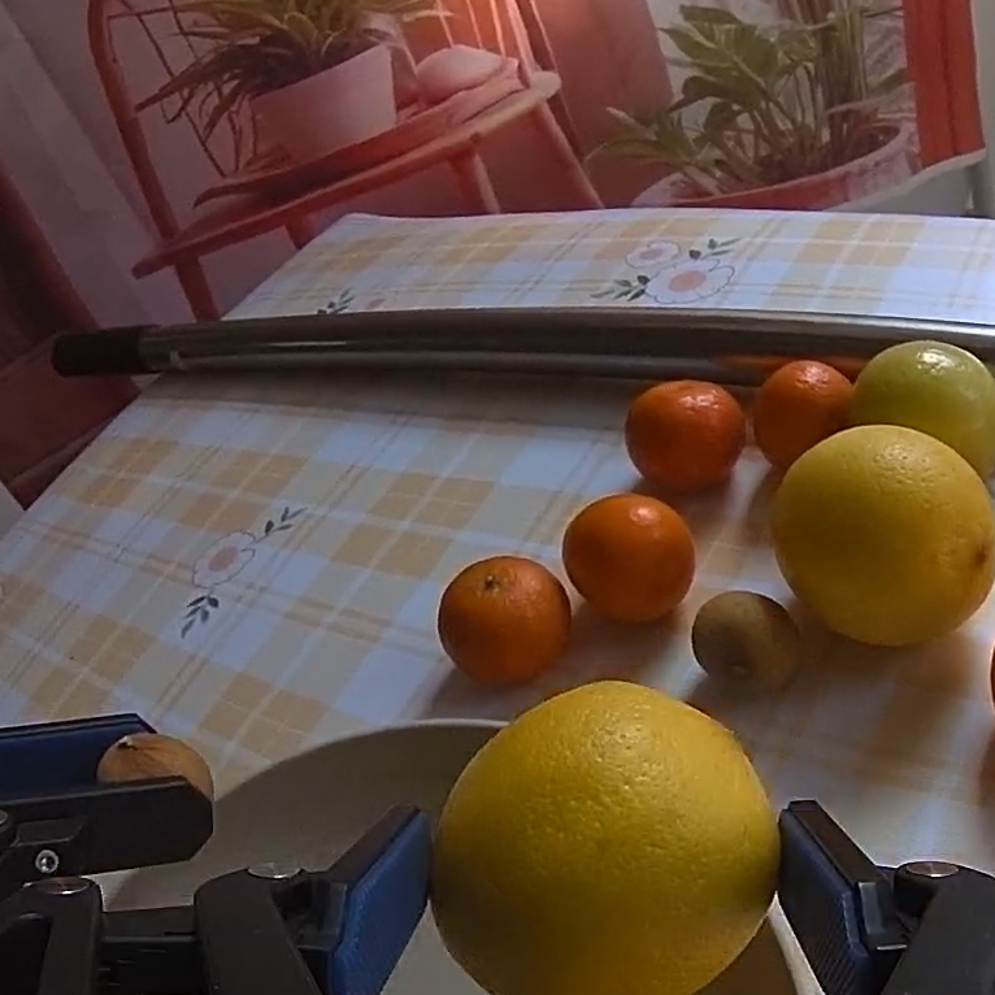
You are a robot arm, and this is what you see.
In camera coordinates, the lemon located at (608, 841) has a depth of 12 cm.
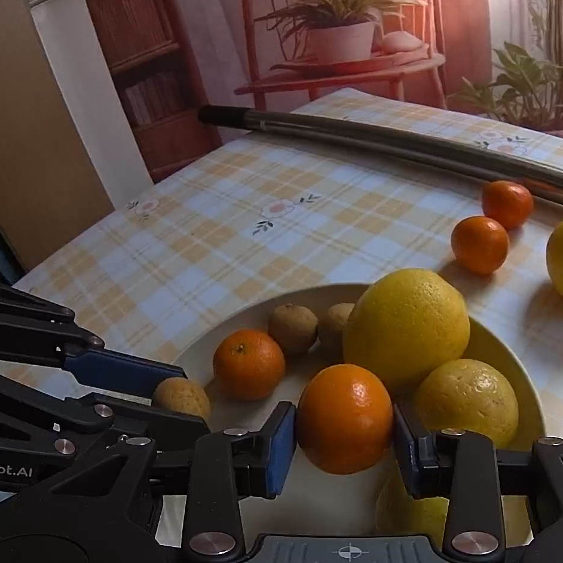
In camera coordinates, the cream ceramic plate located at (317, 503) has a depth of 19 cm.
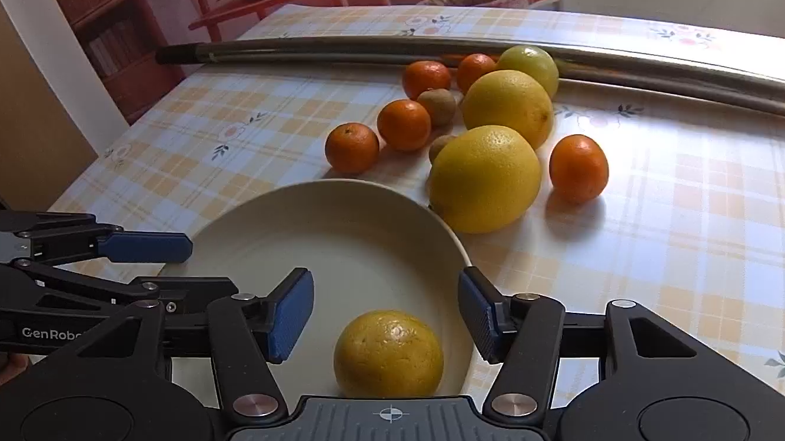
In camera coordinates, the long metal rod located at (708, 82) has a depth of 25 cm.
